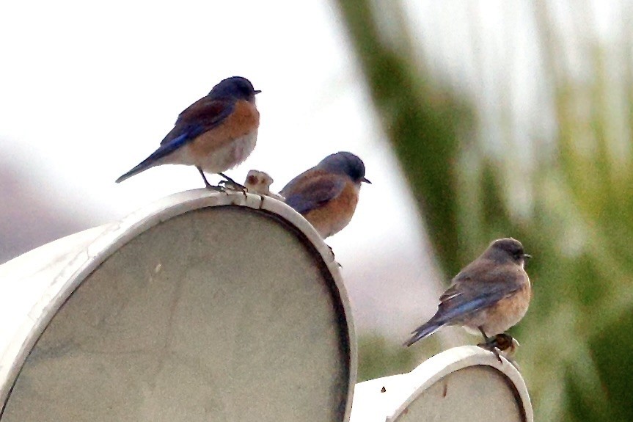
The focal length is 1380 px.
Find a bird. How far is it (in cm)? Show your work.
Location: (211, 132)
Edge pixels: (117, 182), (260, 91)
Size in pixels = sqrt((260 - 117)^2 + (182 - 91)^2) = 169 px
Real size ≈ 15.5 cm
Distance = focal length * real size / size in pixels = 1380 * 15.5 / 169 = 126.6 cm
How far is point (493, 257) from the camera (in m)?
1.598
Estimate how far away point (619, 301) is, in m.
1.629
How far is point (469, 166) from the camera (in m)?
1.586
